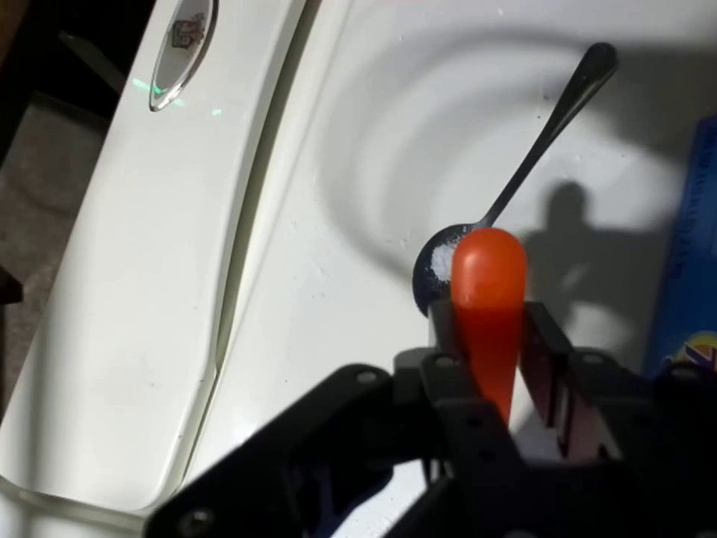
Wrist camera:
Question: Tell me the distance from the viewpoint to point x=286, y=320.
Answer: 11.0 inches

Question: Estimate the camera's range to point x=13, y=23.
Answer: 16.4 inches

Question: Please verify whether the lens is less than 4.7 inches from point x=334, y=51. Reply YES or NO.
Answer: NO

Question: How much more depth does point x=385, y=356 have than point x=442, y=476?
Answer: 7.2 inches

Question: what is distance of point x=143, y=190 to the camera
Answer: 12.6 inches

Question: Range to point x=163, y=323?
Answer: 11.7 inches

Question: What's the 3D distance point x=143, y=190 to point x=334, y=51?
Answer: 5.3 inches

